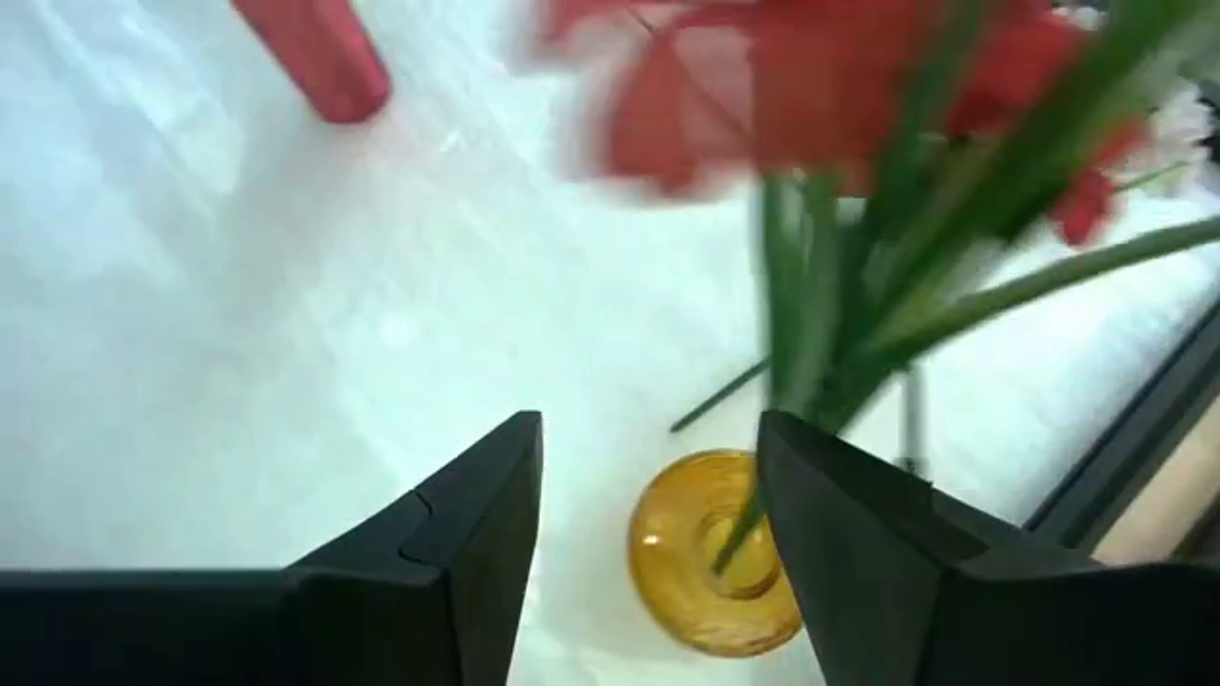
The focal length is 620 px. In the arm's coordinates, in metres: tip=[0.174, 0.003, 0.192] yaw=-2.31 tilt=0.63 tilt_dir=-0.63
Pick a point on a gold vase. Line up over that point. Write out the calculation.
Gold vase: at (731, 612)
Spot straight below the gripper: (663, 481)
Error right in the picture ≈ 0.022 m
Error up in the picture ≈ -0.043 m
Picture right, in the arm's axes = (cos(yaw), sin(yaw)) = (cos(-2.31), sin(-2.31)) = (-0.674, -0.739)
Picture up, in the arm's axes = (-sin(yaw), cos(yaw)) = (0.739, -0.674)
Move = error right × picture right + error up × picture up = 0.022 × (-0.674, -0.739) + (-0.043) × (0.739, -0.674) = (-0.047, 0.013) m
Goal = tip + move = (0.174, 0.003) + (-0.047, 0.013) = (0.127, 0.016) m
Length of the move = √((-0.047)² + 0.013²) = 0.049 m
Lined up before moving (within 0.02 m)? 0.049 ≥ 0.02, so no
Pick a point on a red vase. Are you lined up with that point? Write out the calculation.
Red vase: at (311, 29)
Spot straight below the gripper: (663, 481)
Error right in the picture ≈ -0.168 m
Error up in the picture ≈ 0.219 m
Picture right, in the arm's axes = (cos(yaw), sin(yaw)) = (cos(-2.31), sin(-2.31)) = (-0.674, -0.739)
Picture up, in the arm's axes = (-sin(yaw), cos(yaw)) = (0.739, -0.674)
Move = error right × picture right + error up × picture up = -0.168 × (-0.674, -0.739) + 0.219 × (0.739, -0.674) = (0.275, -0.023) m
Goal = tip + move = (0.174, 0.003) + (0.275, -0.023) = (0.449, -0.020) m
Length of the move = √(0.275² + (-0.023)²) = 0.276 m
Lined up (within 0.02 m)? 0.276 ≥ 0.02, so no
